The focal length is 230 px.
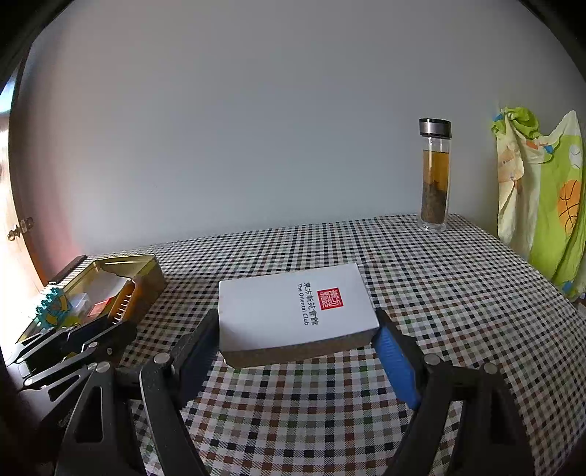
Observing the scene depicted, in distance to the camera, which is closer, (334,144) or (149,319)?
(149,319)

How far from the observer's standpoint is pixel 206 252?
395mm

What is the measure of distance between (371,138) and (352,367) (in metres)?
0.399

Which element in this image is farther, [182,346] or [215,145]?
[215,145]

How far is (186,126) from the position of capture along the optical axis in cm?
36.7

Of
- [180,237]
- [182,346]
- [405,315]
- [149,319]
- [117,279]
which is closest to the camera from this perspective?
[182,346]

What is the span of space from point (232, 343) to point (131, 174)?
20.84 inches

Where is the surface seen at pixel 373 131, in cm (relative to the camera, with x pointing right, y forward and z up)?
(15.2, 37.6, 23.4)

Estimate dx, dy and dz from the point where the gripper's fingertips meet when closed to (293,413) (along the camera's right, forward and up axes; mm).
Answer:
(-3, 4, -82)

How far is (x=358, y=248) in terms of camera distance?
34.5 centimetres

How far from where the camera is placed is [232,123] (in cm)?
37.0

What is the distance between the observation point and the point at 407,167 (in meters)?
0.405

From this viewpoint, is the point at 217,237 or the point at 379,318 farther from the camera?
the point at 217,237

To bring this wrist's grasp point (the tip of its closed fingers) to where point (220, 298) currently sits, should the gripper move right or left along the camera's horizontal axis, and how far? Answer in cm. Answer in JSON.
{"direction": "left", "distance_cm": 3.8}

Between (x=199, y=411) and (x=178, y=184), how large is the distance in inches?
17.17

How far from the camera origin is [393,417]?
0.116 meters

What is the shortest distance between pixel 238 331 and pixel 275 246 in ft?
0.956

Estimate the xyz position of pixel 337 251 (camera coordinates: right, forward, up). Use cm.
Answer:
(6.5, 34.4, 0.0)

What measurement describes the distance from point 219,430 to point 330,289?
13.5 cm

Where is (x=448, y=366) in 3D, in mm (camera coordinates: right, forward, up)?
(57, 61, -43)

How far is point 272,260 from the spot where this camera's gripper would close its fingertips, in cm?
21.5

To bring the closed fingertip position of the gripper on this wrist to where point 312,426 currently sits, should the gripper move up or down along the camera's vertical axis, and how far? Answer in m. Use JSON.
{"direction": "down", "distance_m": 0.086}

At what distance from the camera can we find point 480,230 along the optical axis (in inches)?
13.82

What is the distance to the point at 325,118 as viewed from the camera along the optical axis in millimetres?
368

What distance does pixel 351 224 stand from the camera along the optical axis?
43.4 cm

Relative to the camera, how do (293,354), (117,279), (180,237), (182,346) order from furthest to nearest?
(180,237) > (117,279) > (293,354) > (182,346)

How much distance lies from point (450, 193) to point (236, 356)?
0.543 meters
